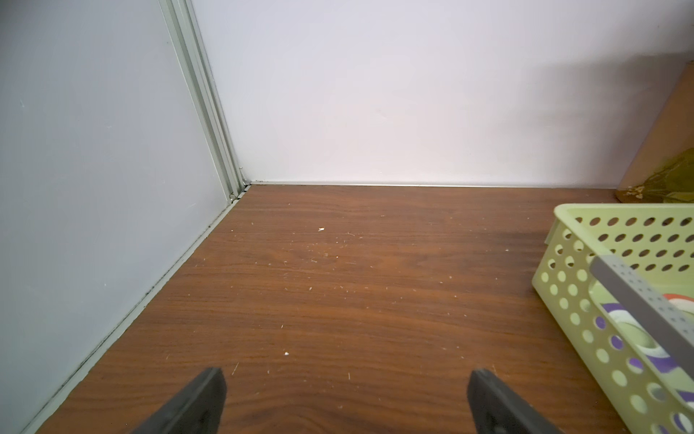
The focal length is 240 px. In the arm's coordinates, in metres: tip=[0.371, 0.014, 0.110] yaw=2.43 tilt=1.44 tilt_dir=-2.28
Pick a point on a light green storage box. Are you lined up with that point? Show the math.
Light green storage box: pixel (625, 357)
Going straight down, the gripper lands: below the image
Gap right in the image ~ 0.173 m
Gap up in the image ~ 0.033 m
Image right, in the arm's axes = (cos(yaw), sin(yaw)) = (cos(2.43), sin(2.43)) = (-0.757, 0.653)
Image up, in the arm's axes = (-sin(yaw), cos(yaw)) = (-0.653, -0.757)
Move = gap right * image right + gap up * image up = 0.173 * (-0.757, 0.653) + 0.033 * (-0.653, -0.757) = (-0.153, 0.088) m
Target = tip + move = (0.371, 0.014) + (-0.153, 0.088) = (0.218, 0.102) m
Length of the move = sqrt((-0.153)**2 + 0.088**2) = 0.177 m
Lined up (within 0.02 m)? 0.177 >= 0.02, so no
